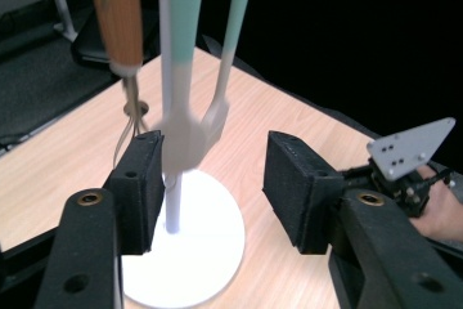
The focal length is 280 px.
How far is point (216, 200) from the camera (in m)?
0.432
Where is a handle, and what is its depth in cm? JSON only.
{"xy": [117, 23], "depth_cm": 13.4}
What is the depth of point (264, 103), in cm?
59.0
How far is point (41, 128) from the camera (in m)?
1.297
